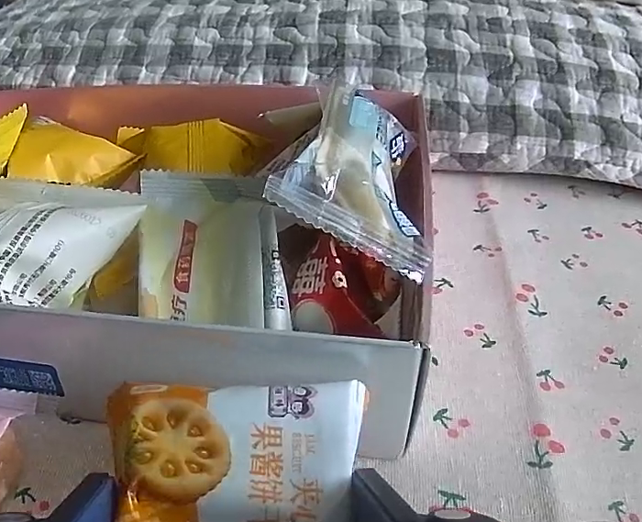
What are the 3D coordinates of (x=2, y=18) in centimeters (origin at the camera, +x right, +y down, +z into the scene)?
(-24.2, -19.7, 47.1)

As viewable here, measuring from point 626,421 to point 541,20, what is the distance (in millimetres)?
254

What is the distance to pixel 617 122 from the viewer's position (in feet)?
1.11

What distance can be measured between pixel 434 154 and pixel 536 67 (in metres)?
0.08

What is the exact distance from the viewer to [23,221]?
0.21 metres

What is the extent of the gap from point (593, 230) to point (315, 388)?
0.726 feet

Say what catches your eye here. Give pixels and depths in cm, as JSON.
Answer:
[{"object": "jam biscuit packet", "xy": [236, 466], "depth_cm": 13.1}, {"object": "box wall", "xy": [236, 361], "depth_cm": 18.3}]

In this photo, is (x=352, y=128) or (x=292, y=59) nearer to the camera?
(x=352, y=128)

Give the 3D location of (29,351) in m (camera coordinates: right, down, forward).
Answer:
(-0.087, 0.027, 0.191)

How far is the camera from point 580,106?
1.123 feet

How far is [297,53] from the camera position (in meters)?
0.38

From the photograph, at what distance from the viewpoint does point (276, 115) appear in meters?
0.31

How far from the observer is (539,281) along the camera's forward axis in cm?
27.7

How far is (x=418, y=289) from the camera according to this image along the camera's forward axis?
0.661 ft

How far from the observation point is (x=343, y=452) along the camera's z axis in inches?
5.35

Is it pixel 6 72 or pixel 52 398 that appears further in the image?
pixel 6 72

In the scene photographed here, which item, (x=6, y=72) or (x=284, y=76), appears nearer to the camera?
(x=284, y=76)
